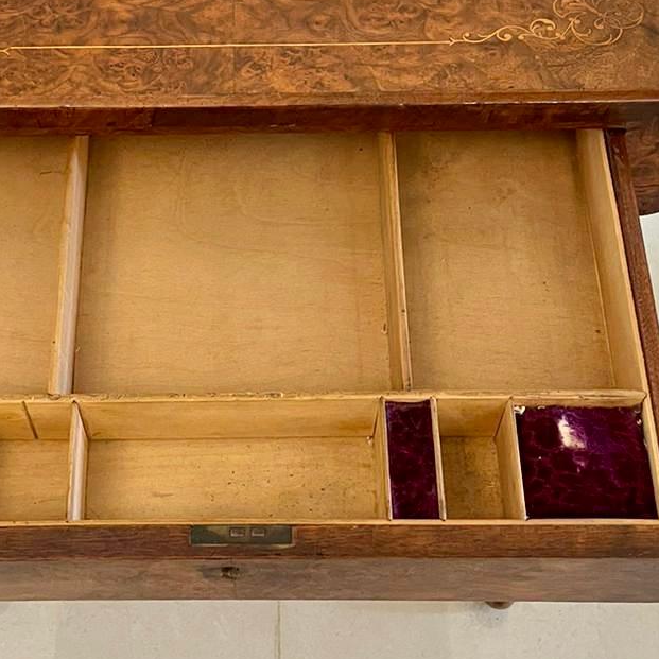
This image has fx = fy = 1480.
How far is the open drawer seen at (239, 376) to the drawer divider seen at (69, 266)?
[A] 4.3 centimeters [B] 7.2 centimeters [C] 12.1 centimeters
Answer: [C]
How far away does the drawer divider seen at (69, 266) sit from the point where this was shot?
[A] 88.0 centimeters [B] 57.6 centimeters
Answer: [A]
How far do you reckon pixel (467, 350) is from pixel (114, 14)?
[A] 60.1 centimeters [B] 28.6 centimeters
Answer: [B]
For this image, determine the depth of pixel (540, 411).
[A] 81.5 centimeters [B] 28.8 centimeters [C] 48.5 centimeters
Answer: [A]
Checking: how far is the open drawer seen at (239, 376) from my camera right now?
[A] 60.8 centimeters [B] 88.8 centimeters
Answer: [B]
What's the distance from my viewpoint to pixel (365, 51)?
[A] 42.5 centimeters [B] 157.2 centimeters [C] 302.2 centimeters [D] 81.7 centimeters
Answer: [D]
